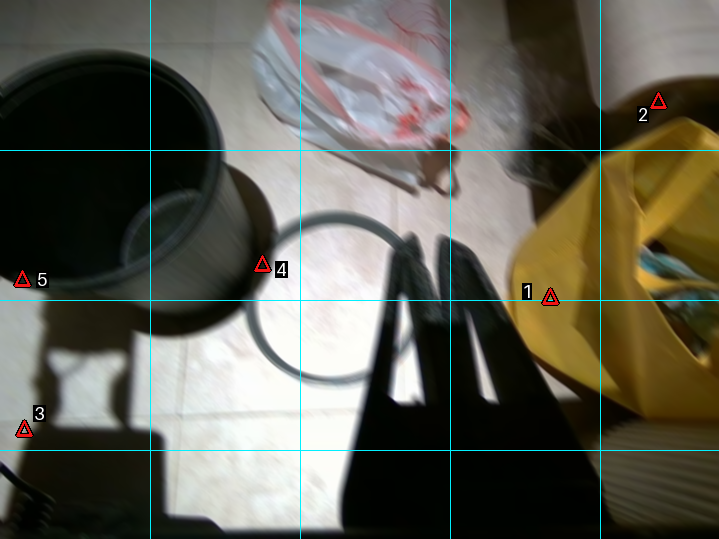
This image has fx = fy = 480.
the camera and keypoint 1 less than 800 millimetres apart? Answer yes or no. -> yes
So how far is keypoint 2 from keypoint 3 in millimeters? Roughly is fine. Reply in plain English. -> The distance is about 842 millimetres.
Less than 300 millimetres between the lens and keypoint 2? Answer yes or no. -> no
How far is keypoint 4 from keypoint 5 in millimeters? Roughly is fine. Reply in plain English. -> About 323 millimetres apart.
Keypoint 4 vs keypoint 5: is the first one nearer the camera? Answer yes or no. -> no
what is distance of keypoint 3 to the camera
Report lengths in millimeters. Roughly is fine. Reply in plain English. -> I'd say 668 millimetres.
